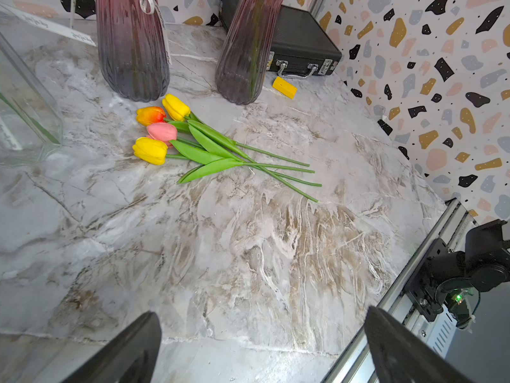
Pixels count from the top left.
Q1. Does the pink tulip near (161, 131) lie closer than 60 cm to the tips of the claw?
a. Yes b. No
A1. a

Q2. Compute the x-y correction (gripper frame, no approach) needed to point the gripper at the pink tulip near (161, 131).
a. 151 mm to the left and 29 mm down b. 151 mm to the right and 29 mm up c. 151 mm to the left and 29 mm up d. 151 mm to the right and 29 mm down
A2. c

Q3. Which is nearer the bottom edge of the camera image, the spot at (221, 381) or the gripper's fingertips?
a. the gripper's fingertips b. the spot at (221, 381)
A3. b

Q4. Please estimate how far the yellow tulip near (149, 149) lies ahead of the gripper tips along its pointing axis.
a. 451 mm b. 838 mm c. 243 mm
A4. c

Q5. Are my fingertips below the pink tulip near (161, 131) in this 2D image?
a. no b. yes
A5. b

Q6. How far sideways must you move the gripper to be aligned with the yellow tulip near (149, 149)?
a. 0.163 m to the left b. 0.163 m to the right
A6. a

